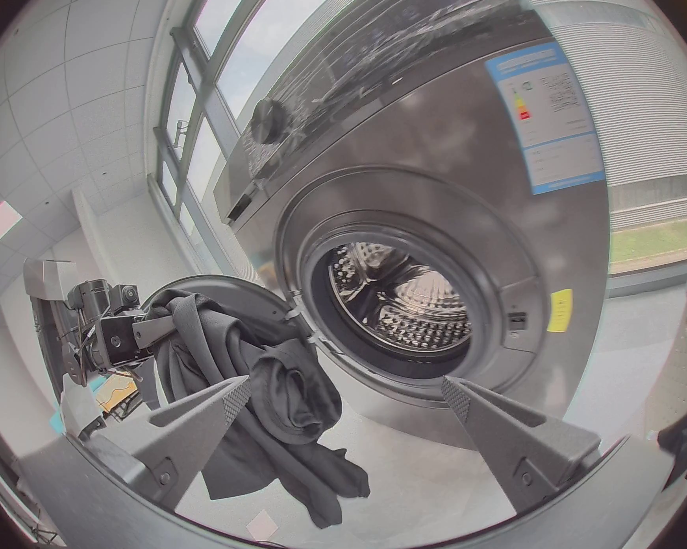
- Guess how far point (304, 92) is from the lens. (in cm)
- 17.2 cm
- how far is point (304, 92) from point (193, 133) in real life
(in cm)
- 222.7 cm
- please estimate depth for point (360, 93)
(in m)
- 0.146 m
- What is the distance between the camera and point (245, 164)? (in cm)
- 28.2 cm
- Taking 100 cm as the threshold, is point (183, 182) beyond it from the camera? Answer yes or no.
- yes
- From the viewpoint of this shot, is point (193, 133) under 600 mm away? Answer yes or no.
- no
